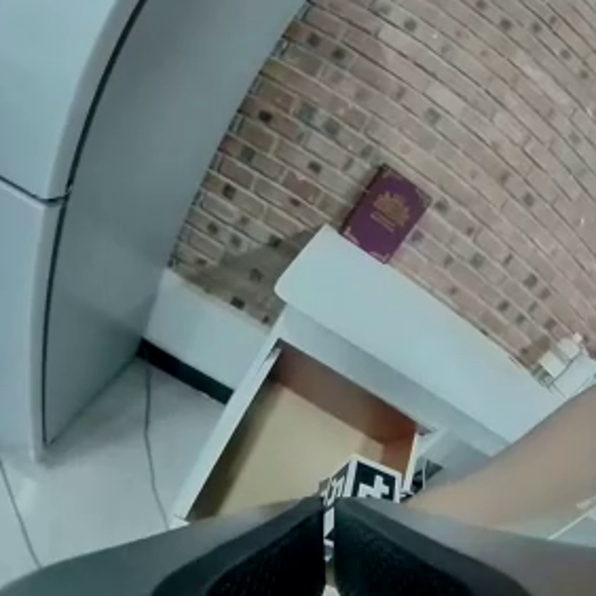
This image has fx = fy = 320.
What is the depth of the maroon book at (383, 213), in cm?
84.1
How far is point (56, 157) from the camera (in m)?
0.284
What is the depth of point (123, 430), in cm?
83.3
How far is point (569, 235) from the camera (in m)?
0.814
